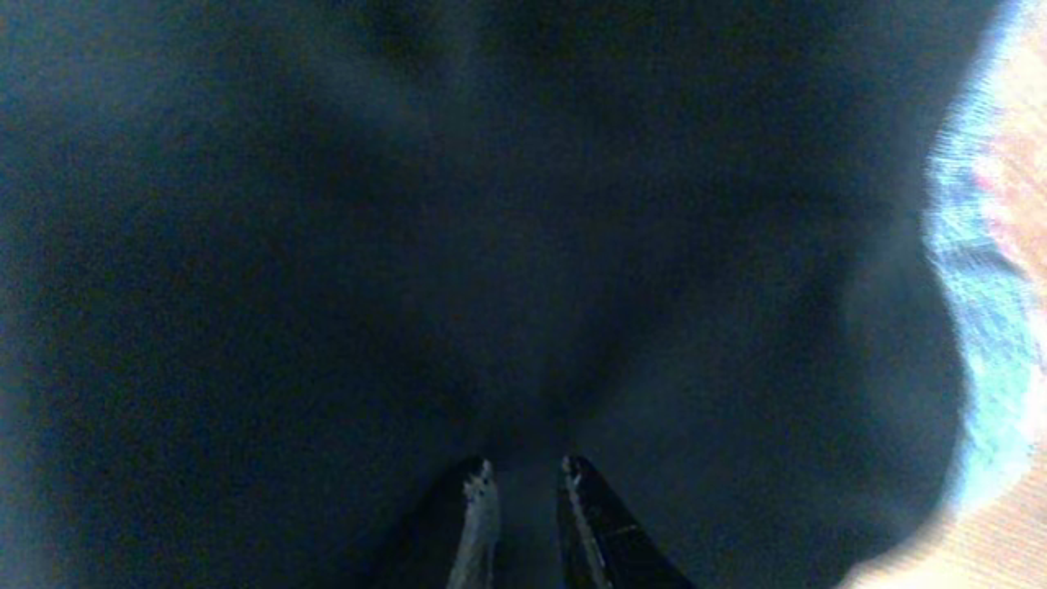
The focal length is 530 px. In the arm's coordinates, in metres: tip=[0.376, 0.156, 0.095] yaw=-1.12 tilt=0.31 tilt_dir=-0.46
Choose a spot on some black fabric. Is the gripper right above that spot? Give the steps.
Black fabric: pixel (416, 234)
Going straight down, the gripper lands at: (491, 405)
Offset right in the picture ~ -0.015 m
Offset up in the picture ~ 0.040 m
Picture right, in the arm's axes = (cos(yaw), sin(yaw)) = (cos(-1.12), sin(-1.12)) = (0.436, -0.900)
Picture up, in the arm's axes = (-sin(yaw), cos(yaw)) = (0.900, 0.436)
Move = offset right * picture right + offset up * picture up = -0.015 * (0.436, -0.900) + 0.040 * (0.900, 0.436) = (0.029, 0.031) m
New position = tip + move = (0.376, 0.156) + (0.029, 0.031) = (0.405, 0.187) m
Distance to move = sqrt(0.029**2 + 0.031**2) = 0.042 m
Lined up (within 0.02 m)? 0.042 >= 0.02, so no
